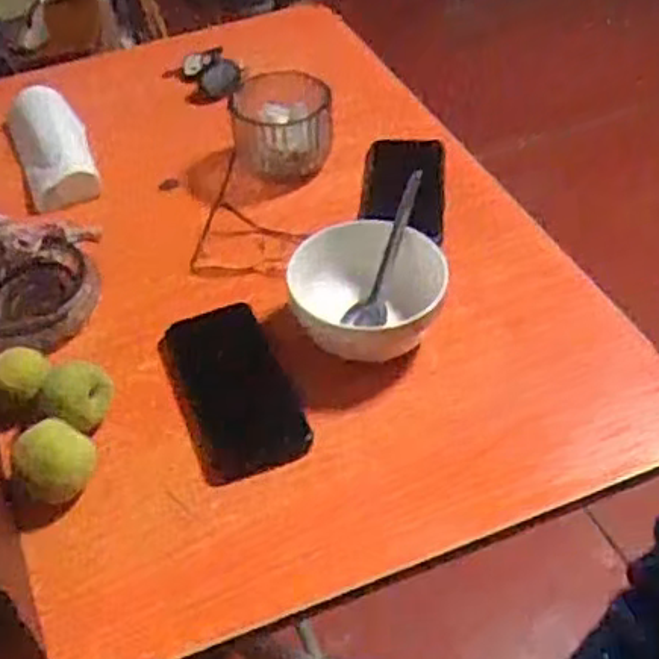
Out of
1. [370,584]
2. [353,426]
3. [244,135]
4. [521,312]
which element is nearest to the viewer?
[370,584]

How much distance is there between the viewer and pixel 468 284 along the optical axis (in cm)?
77.4

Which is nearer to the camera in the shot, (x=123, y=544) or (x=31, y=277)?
(x=123, y=544)

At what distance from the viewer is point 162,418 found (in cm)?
67.8

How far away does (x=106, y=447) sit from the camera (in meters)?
0.656

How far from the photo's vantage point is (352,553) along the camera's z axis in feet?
1.982

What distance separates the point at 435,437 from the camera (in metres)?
0.667

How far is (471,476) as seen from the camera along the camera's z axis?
647mm

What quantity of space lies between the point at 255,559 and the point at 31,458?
0.170 m

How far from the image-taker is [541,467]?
2.132 ft

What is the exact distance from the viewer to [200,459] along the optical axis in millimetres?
657

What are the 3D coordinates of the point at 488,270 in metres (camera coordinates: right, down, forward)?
(0.138, -0.051, 0.784)

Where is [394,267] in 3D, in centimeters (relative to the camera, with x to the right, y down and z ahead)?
(5.4, -5.1, 74.2)

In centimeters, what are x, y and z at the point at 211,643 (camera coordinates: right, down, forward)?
(-7.4, 19.7, 56.9)

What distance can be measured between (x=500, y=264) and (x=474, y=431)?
7.06 inches

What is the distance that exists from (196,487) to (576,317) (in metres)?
0.336

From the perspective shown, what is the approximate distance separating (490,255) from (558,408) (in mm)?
173

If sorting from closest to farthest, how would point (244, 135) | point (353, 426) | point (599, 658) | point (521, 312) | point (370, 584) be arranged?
point (599, 658)
point (370, 584)
point (353, 426)
point (521, 312)
point (244, 135)

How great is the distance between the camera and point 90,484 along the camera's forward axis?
0.634 meters

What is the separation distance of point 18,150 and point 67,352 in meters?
0.317

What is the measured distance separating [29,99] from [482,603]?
0.882 metres

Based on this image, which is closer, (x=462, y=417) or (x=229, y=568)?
(x=229, y=568)

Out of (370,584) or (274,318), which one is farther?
(274,318)
